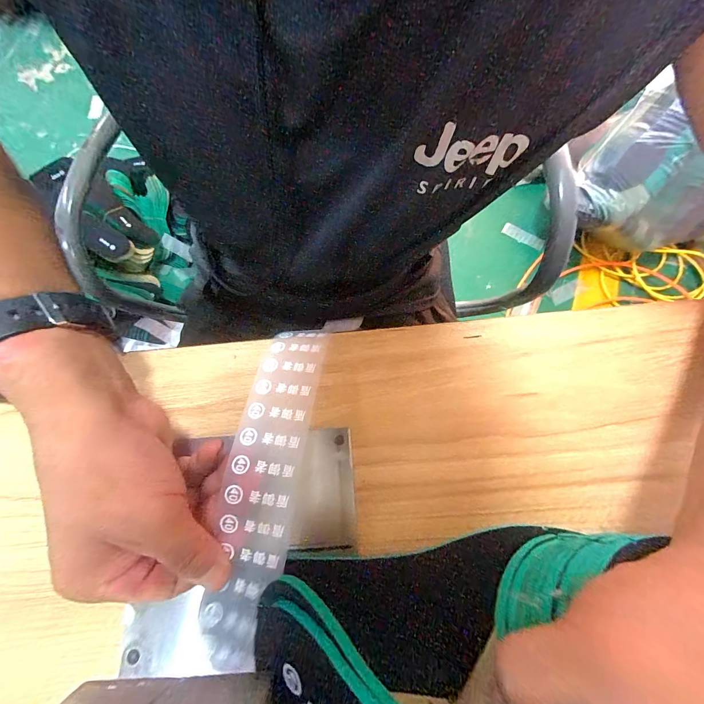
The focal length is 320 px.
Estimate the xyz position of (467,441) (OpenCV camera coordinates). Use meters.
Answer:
(0.080, 0.062, 0.222)

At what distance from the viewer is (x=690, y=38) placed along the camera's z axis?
0.147 meters

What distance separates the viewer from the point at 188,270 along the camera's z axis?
102.4 cm

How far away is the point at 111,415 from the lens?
0.156 metres

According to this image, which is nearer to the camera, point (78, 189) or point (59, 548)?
point (59, 548)

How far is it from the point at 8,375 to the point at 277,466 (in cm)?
13.2

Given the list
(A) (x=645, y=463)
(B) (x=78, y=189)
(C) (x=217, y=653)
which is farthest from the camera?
(B) (x=78, y=189)

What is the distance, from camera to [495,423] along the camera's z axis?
225 mm

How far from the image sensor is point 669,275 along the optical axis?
1052 millimetres

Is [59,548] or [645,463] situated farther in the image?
[645,463]

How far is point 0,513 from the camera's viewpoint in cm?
21.6

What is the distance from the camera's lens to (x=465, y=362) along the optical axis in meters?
0.230

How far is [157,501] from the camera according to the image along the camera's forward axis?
151 mm

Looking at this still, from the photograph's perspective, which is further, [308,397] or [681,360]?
[681,360]

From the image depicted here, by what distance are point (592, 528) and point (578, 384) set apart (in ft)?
0.300

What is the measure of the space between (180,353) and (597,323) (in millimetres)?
309

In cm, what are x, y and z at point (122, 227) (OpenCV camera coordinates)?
(-61.9, -33.6, 86.9)

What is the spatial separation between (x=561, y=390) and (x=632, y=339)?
0.066 meters

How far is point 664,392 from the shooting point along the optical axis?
22.2 centimetres

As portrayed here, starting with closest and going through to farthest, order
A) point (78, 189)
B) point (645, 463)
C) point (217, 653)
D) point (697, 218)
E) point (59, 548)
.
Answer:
point (59, 548) → point (217, 653) → point (645, 463) → point (78, 189) → point (697, 218)

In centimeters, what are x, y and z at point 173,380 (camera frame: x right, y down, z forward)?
(-13.0, 2.1, 23.5)

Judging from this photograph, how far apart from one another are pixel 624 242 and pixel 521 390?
1.018 m

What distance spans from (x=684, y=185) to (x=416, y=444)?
3.509 ft
